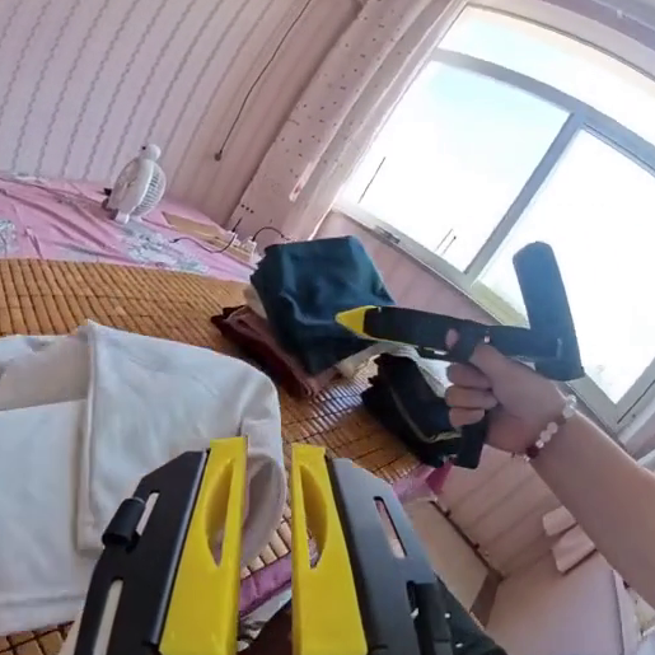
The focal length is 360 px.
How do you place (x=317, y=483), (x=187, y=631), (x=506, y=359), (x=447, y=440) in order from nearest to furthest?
(x=187, y=631)
(x=317, y=483)
(x=506, y=359)
(x=447, y=440)

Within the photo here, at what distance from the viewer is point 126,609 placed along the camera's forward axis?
0.047 meters

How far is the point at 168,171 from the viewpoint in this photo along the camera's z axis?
6.012 feet

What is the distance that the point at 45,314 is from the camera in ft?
1.653

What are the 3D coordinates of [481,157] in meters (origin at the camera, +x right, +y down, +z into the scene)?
(0.817, -0.941, 1.795)

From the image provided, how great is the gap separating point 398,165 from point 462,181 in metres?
0.372

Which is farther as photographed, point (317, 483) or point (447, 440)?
point (447, 440)

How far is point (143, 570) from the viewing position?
2.22 inches

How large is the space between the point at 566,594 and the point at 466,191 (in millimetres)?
1857

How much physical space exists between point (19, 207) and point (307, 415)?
1.101 m

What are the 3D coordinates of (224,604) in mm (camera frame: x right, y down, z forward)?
(-19, 53, 53)

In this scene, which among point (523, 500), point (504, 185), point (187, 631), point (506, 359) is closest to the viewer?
point (187, 631)

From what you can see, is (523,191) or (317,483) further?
(523,191)

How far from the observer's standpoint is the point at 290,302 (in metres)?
0.667

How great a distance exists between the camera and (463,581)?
1.241m

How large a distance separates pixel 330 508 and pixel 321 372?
609 millimetres

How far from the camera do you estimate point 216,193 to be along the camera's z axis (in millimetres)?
2137

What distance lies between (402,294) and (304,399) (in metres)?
1.248

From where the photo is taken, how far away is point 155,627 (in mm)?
45

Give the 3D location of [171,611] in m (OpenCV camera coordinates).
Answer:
(-0.030, 0.053, 0.049)

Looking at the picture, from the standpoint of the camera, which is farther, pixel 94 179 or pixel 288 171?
pixel 288 171

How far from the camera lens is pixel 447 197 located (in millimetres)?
1879

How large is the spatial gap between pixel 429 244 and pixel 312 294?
140.0 centimetres
